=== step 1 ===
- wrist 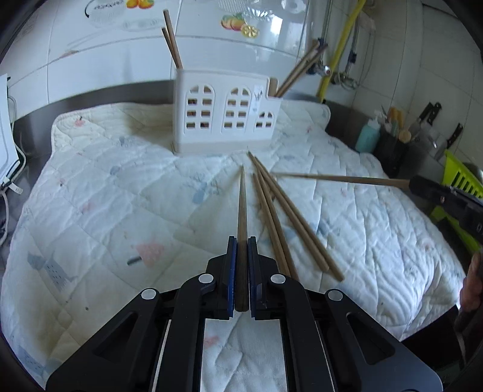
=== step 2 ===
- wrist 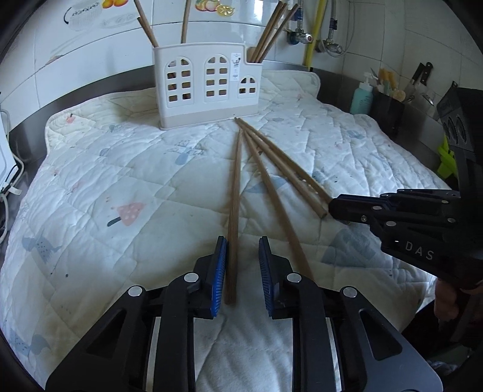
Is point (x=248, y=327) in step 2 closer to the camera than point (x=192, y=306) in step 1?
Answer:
No
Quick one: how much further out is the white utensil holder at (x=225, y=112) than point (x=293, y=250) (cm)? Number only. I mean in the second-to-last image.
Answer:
9.4
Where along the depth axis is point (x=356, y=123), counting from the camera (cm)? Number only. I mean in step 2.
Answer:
36.5
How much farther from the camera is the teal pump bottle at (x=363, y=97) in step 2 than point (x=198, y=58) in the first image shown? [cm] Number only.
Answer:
10.0
